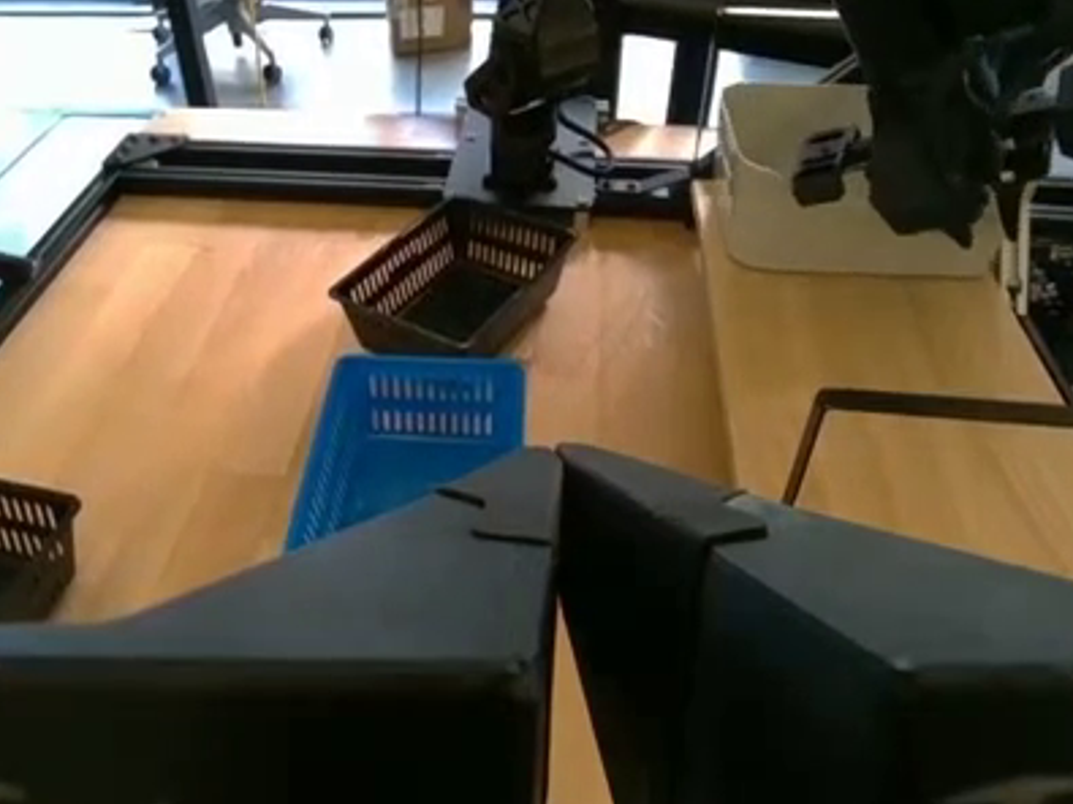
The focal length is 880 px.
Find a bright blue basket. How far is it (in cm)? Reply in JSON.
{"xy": [422, 414], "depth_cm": 56.8}
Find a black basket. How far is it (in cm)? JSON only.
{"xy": [452, 286], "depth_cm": 72.3}
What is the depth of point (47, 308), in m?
0.702
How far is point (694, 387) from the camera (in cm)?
61.2
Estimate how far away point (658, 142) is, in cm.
91.4
